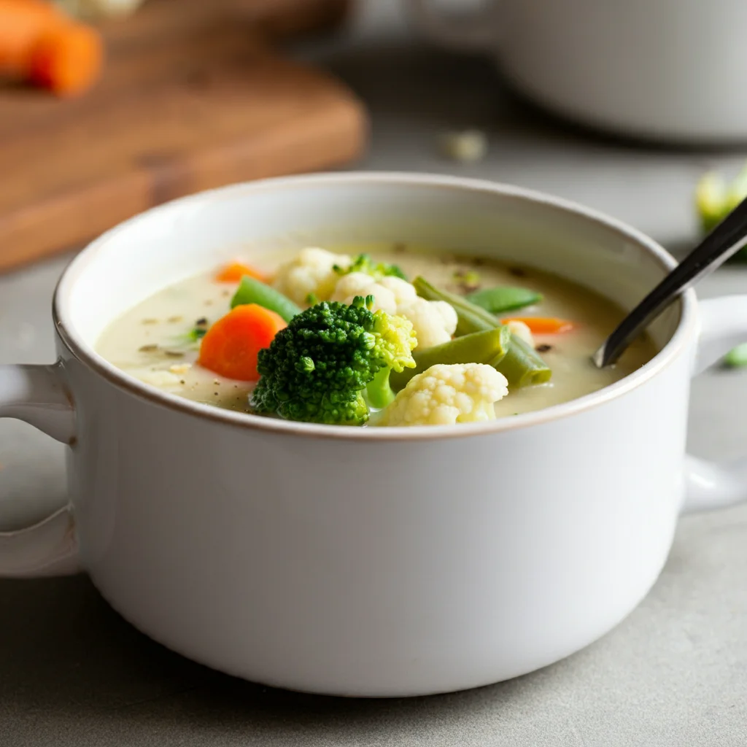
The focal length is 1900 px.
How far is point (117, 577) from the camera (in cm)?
34.5
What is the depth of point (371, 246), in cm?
42.8
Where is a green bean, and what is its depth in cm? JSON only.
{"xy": [484, 320], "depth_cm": 38.1}
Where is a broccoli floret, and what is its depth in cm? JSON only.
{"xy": [333, 363], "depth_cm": 33.8}
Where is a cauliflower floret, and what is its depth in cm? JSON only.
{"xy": [447, 396], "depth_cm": 33.3}
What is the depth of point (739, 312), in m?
0.358
